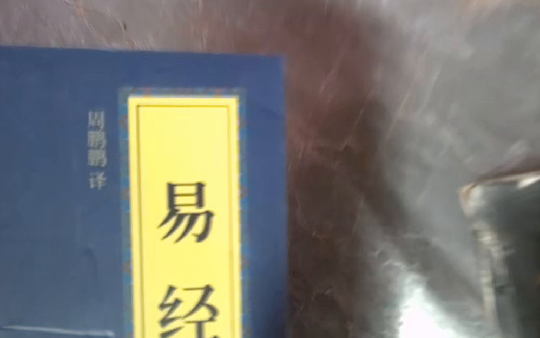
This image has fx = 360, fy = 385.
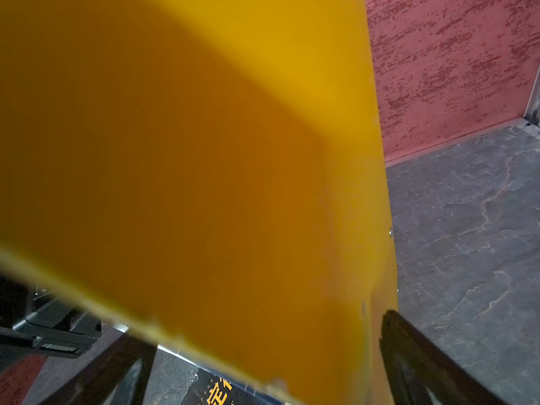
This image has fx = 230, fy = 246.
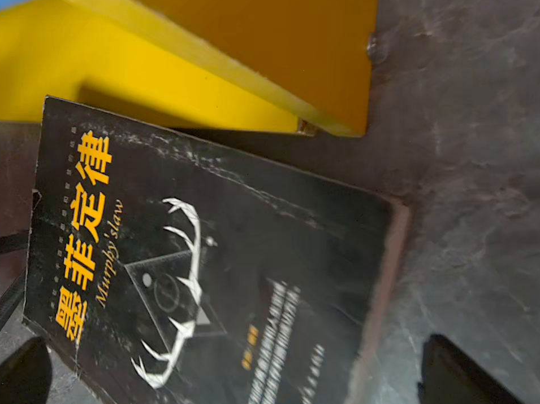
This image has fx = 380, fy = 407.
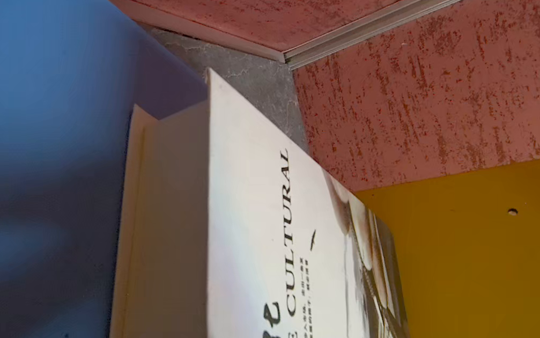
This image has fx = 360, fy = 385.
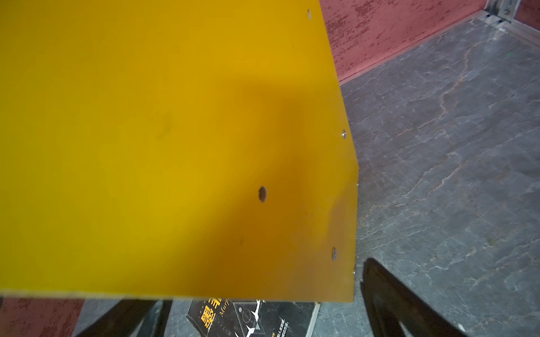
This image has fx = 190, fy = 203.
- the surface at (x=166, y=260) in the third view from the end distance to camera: 186 mm
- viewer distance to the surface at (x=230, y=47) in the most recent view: 66 mm
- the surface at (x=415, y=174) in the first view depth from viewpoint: 127 mm
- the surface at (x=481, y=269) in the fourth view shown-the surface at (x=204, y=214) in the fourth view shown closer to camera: the surface at (x=204, y=214) in the fourth view shown
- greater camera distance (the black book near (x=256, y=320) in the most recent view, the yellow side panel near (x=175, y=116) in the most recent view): the black book
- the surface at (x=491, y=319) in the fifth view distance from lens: 199 mm
